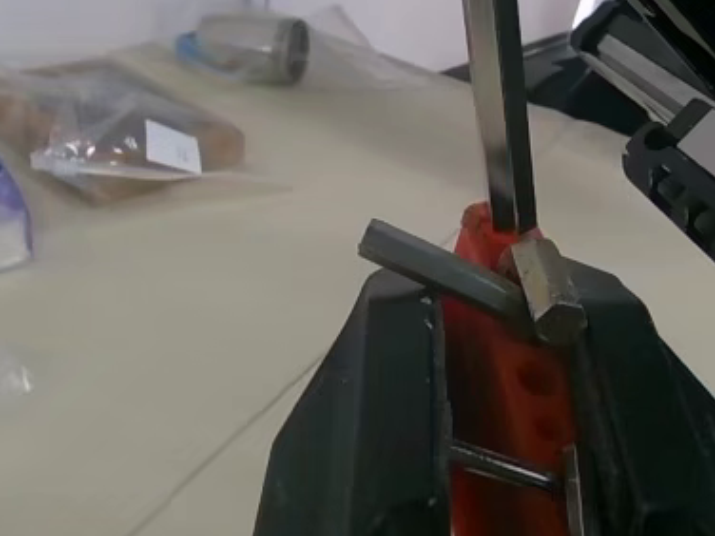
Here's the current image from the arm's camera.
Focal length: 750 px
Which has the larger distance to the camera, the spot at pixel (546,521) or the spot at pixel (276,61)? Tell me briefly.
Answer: Looks like the spot at pixel (276,61).
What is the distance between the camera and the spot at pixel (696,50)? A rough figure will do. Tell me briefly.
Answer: Approximately 7 cm.
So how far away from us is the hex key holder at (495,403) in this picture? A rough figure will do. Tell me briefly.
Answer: 8 cm or so.
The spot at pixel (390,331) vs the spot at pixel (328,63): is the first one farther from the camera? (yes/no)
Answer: no
